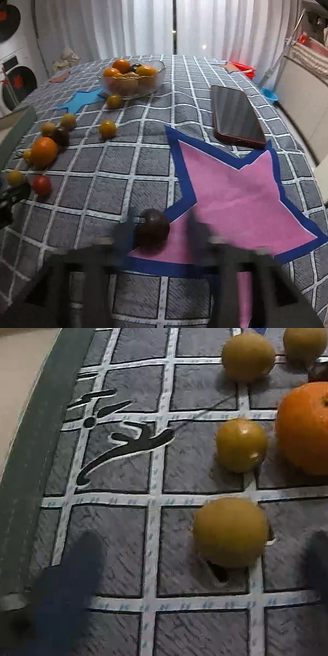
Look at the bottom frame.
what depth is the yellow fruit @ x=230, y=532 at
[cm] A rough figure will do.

About 11 cm.

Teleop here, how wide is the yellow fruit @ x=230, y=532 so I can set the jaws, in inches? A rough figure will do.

About 1 in.

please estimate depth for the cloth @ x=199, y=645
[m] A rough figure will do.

About 0.10 m.

